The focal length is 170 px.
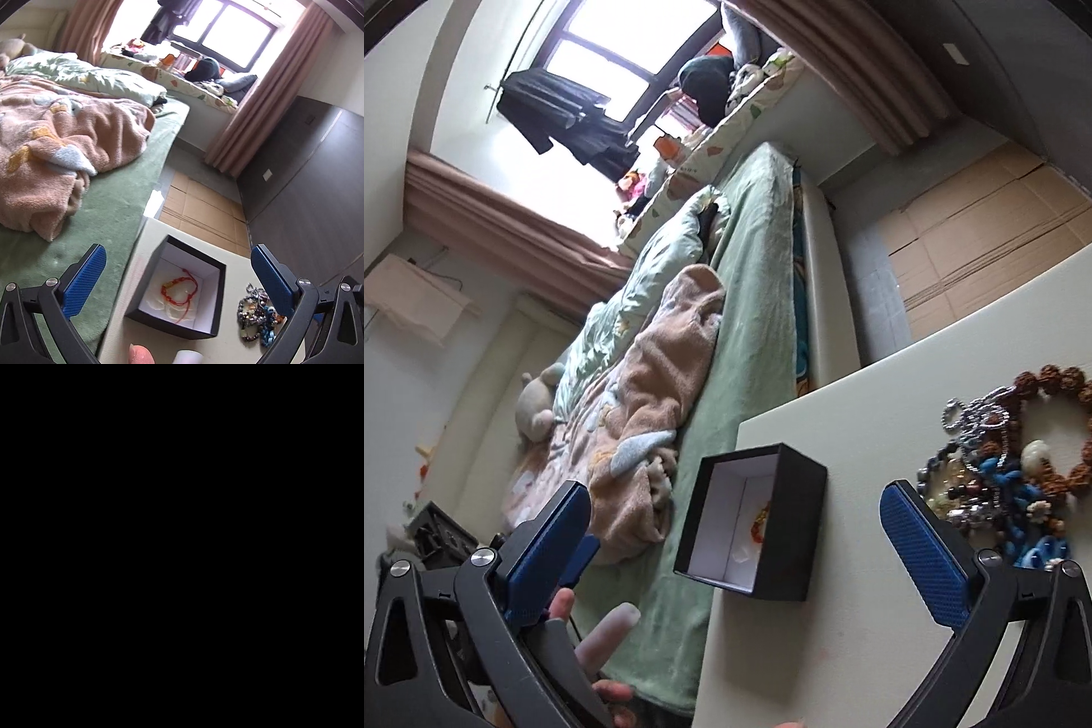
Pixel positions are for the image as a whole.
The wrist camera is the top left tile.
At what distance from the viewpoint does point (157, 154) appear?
525mm

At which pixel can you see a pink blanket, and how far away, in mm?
(36, 156), 174 mm

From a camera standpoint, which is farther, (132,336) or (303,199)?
(303,199)

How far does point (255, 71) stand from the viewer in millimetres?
1925

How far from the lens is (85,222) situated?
0.24m

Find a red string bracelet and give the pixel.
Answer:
[180,289]

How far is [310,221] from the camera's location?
73.4 centimetres

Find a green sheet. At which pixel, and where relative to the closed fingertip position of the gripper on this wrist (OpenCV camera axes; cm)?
(36, 252), offset (-19.3, 4.5, 2.7)

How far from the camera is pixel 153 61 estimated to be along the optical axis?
71.83 inches

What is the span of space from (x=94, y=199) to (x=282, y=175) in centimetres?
127.9

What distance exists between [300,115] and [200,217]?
1.24 meters

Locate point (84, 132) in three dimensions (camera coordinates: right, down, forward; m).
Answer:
(-0.200, -0.105, 0.303)

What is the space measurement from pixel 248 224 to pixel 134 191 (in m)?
1.18

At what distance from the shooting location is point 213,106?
1529 millimetres

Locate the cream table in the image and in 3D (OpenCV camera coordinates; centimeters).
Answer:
(235, 266), at (11.4, 17.5, 32.1)

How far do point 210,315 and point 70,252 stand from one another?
0.21 meters

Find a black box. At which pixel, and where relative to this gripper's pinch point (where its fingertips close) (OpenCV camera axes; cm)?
[218, 302], offset (5.3, 11.2, 5.5)

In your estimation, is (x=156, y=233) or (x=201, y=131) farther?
(x=201, y=131)

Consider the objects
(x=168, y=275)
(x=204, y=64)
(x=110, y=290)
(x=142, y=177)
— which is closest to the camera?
(x=110, y=290)

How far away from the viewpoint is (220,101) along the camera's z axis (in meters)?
1.51

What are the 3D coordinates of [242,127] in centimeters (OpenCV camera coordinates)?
(55.7, -50.8, 145.3)

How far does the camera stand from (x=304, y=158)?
987mm

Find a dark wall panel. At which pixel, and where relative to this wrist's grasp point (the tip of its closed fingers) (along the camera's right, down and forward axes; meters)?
(316, 182), offset (0.811, -0.059, 0.679)
